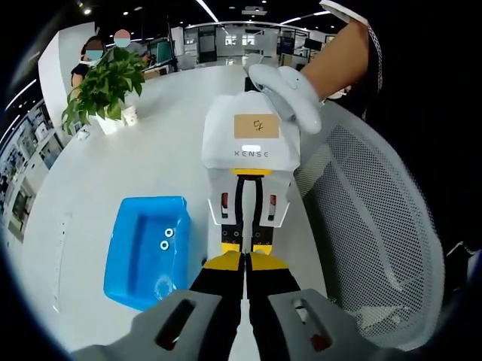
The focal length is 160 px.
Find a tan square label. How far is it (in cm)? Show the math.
Location: (250, 125)
Opposite edges: (234, 126), (278, 126)
Size in pixels = 278 - 234 = 44 px
Actual size ≈ 2.4 cm
Distance = focal length · actual size / size in pixels = 160 · 2.4 / 44 = 8.7 cm
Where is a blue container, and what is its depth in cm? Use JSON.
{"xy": [146, 267], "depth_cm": 18.4}
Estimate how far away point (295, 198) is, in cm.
27.9
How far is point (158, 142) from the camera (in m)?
0.392
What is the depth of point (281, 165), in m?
0.088
